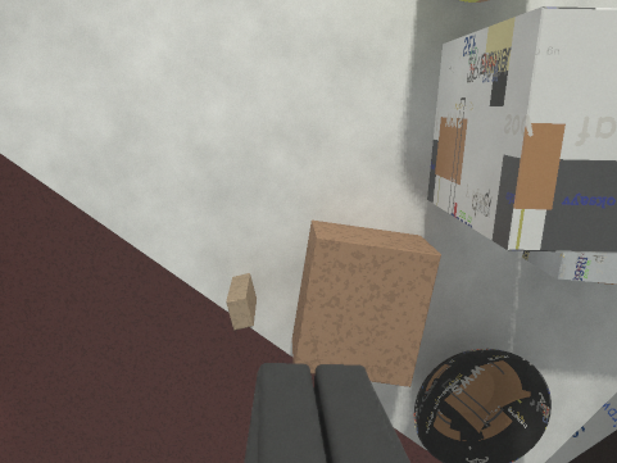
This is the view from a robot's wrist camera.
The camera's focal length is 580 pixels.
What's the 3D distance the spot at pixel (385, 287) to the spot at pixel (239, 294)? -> ~10.3 centimeters
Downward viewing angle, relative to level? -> ~78 deg
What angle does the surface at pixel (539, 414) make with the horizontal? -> ~65 deg
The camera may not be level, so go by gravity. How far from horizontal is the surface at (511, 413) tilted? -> ~48 deg
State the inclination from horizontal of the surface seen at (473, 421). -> ~44 deg
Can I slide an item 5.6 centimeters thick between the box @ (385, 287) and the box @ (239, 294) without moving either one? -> no
